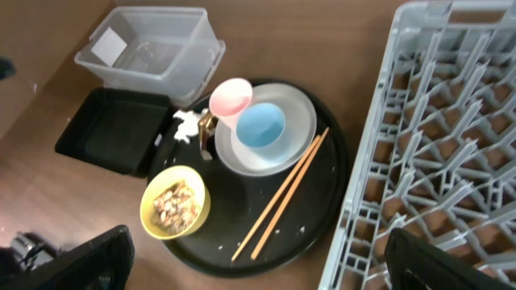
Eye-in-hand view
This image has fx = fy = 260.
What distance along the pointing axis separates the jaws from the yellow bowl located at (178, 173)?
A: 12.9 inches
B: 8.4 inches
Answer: A
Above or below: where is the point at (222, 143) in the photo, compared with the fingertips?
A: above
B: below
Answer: A
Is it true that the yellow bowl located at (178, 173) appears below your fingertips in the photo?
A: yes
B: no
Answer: B
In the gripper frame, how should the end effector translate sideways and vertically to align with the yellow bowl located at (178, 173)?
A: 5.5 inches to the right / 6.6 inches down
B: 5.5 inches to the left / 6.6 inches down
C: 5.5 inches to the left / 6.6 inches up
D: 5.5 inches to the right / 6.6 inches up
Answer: B
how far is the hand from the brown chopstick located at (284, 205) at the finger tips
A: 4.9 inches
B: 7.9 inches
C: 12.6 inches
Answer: C
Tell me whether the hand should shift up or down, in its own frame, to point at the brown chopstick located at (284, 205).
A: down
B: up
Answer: A
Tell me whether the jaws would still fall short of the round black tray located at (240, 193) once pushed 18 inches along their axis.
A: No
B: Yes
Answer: A
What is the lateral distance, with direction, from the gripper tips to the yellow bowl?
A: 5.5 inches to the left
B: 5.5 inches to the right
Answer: A
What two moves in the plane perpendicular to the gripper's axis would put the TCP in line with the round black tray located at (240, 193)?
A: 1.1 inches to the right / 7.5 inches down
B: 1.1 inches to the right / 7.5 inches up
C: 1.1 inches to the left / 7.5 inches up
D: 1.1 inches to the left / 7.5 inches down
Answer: D
